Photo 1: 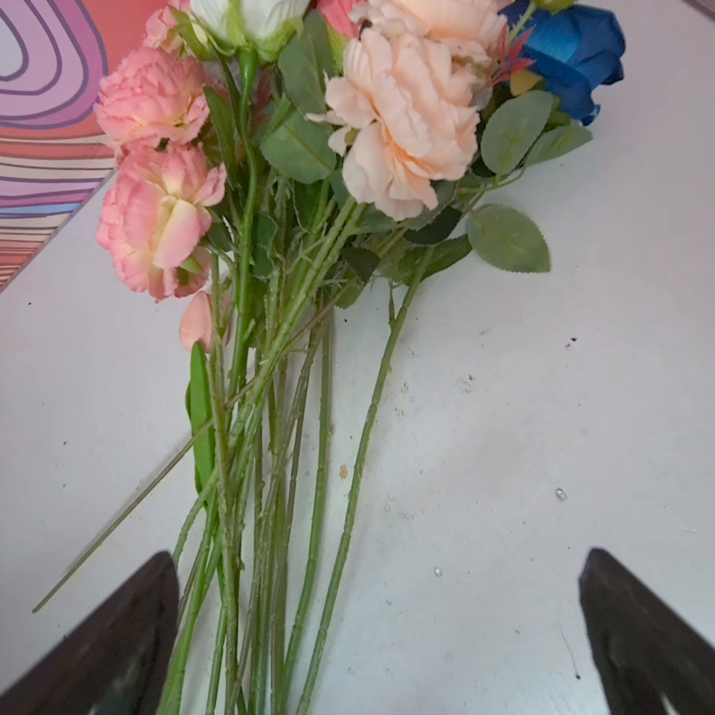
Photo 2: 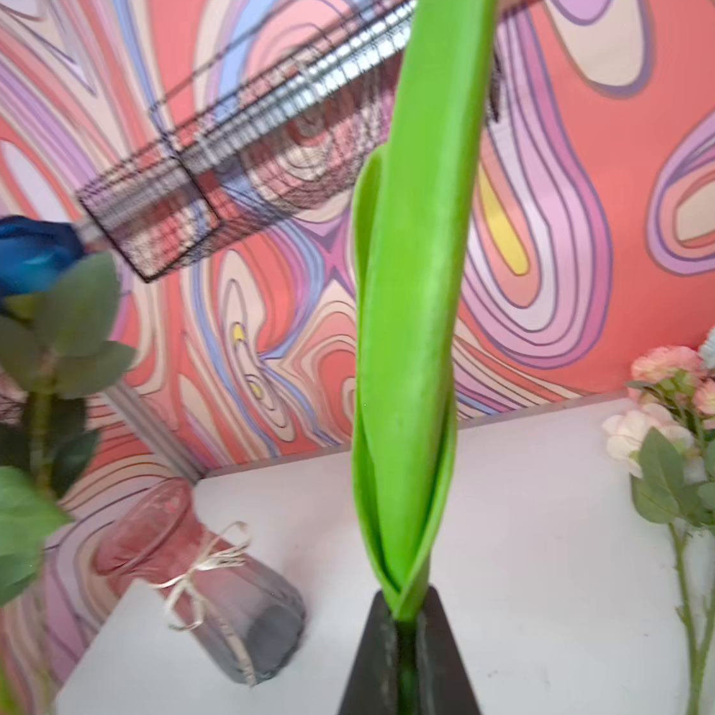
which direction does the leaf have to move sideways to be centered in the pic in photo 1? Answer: Left.
